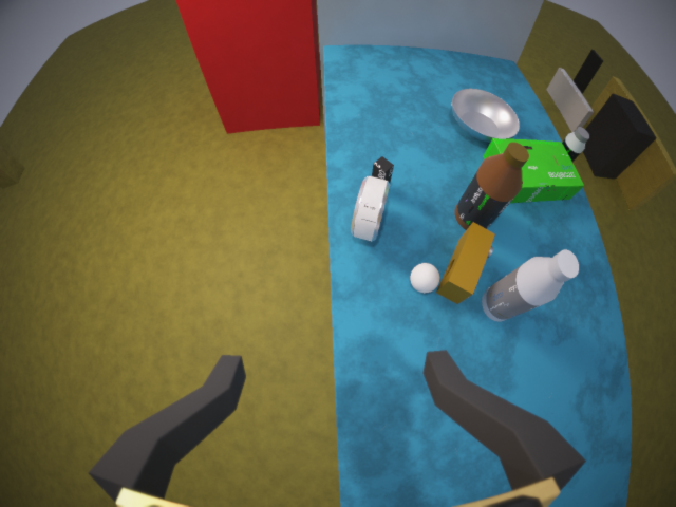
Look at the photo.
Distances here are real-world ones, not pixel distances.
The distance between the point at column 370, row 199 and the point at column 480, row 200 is 15.0 centimetres.
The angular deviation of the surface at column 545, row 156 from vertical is 90°.
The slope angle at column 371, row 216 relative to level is 42°.
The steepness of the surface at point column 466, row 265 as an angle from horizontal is 0°.
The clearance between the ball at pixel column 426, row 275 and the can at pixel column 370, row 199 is 6.4 centimetres.
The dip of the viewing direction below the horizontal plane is 68°.
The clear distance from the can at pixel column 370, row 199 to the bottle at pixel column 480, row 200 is 11.2 centimetres.
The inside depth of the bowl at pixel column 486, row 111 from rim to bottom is 3.9 centimetres.
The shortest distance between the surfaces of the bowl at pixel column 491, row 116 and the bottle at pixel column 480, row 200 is 11.4 centimetres.
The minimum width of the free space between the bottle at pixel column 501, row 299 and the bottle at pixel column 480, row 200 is 8.5 centimetres.
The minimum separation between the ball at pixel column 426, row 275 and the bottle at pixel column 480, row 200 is 9.4 centimetres.
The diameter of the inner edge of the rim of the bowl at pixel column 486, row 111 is 13.6 centimetres.
